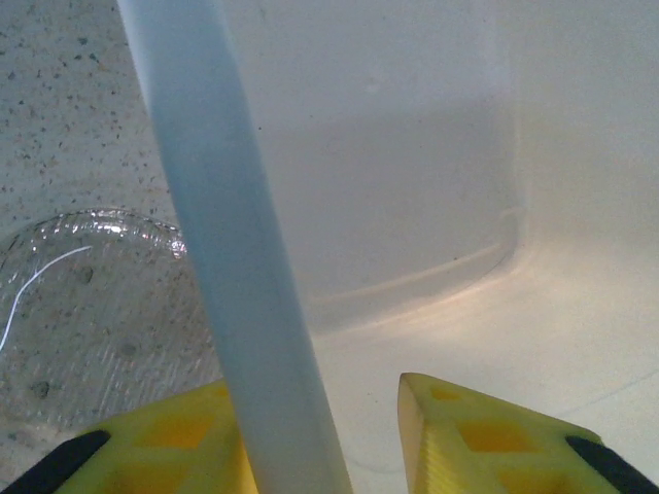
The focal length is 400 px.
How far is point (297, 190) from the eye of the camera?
0.23m

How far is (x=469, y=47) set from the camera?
26.5cm

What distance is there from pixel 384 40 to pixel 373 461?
269 mm

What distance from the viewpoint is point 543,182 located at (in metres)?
0.29

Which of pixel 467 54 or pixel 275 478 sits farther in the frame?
pixel 467 54

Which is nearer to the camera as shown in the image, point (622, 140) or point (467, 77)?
point (467, 77)

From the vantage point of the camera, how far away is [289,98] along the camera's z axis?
23.2cm

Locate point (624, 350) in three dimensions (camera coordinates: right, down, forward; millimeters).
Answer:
(234, 83, 315)

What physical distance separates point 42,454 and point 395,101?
28.1 centimetres

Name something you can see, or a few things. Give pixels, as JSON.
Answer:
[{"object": "clear plate", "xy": [82, 310]}]

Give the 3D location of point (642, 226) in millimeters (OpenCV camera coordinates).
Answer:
(248, -16, 315)

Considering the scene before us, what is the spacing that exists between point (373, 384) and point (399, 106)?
177 mm

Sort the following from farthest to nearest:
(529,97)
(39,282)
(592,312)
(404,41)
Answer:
(592,312)
(529,97)
(404,41)
(39,282)

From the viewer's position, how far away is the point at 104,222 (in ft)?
0.69

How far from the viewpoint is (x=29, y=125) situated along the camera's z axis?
19.9 centimetres

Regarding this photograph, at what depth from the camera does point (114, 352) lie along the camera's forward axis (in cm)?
21.4

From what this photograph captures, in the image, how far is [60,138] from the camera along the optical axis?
0.667 feet

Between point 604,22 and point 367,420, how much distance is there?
335 mm
